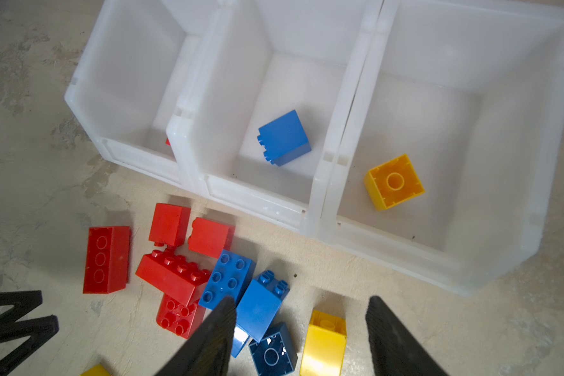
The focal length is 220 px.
If the gripper's fingertips can go 2 inches, is the blue lego at column 260, row 307 too far away to reach in a straight line? True or false?
true
What direction should the gripper shift laterally to get farther from the yellow lego at column 394, row 181?
left
In the picture, does the path from the blue lego at column 260, row 307 to the yellow lego at column 394, row 181 go down or up?
up
